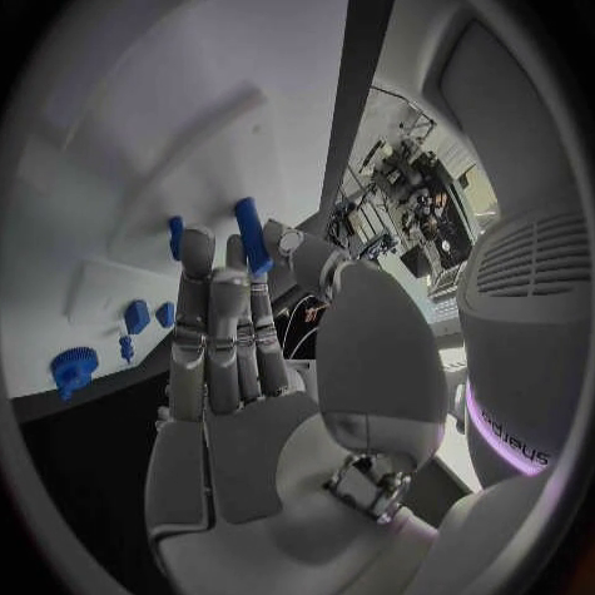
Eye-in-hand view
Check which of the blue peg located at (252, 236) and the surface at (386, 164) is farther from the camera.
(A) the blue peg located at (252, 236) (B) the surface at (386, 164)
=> (B)
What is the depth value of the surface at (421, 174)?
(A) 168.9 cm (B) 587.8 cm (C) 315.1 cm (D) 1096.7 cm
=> (A)
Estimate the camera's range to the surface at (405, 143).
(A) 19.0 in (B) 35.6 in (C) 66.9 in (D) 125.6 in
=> (C)
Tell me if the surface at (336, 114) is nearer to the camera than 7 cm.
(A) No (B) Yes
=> (A)
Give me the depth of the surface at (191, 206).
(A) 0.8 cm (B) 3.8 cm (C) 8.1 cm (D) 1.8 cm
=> (C)
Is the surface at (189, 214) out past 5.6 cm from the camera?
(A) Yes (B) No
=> (A)
